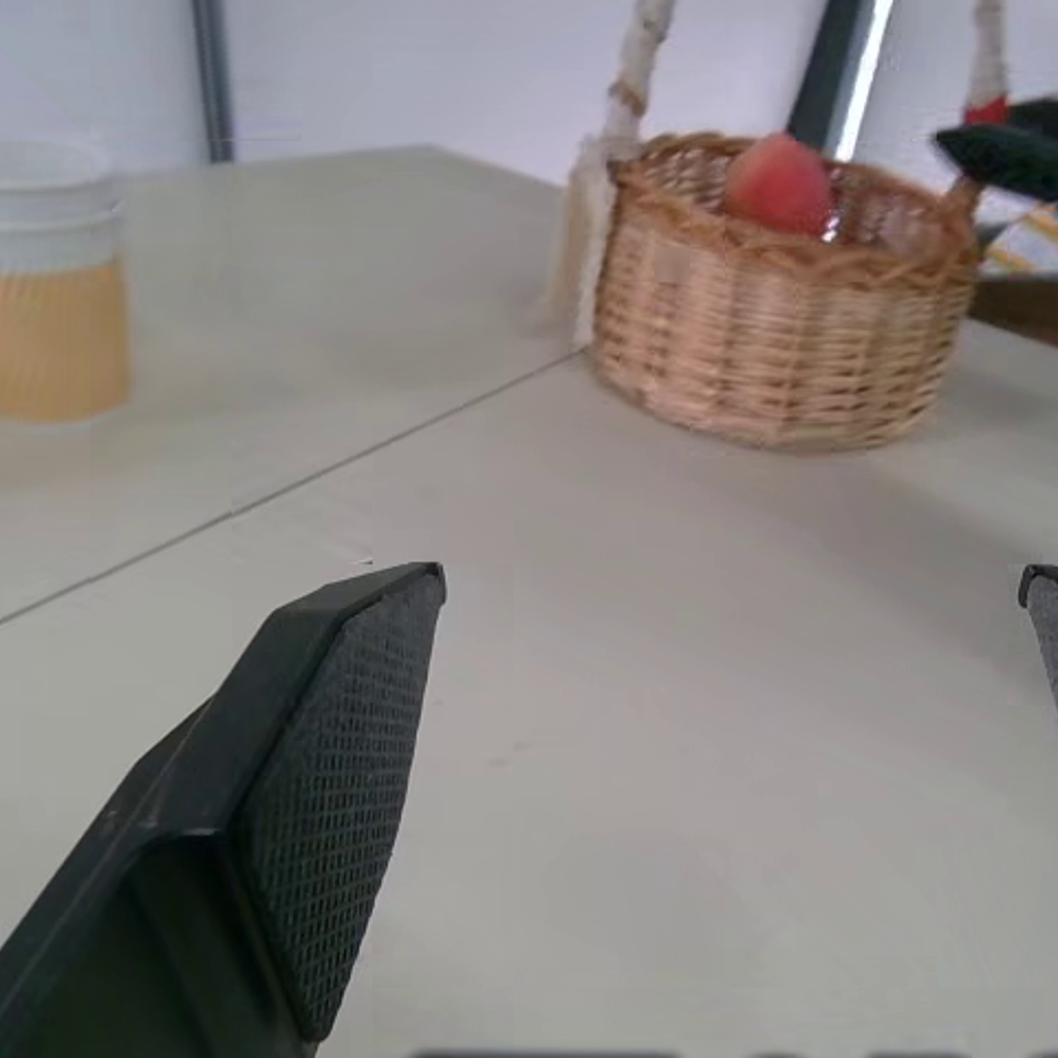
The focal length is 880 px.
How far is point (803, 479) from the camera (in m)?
0.40
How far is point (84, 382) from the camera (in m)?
0.35
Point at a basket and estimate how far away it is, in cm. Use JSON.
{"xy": [779, 309], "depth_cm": 39.1}
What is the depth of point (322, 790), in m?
0.07
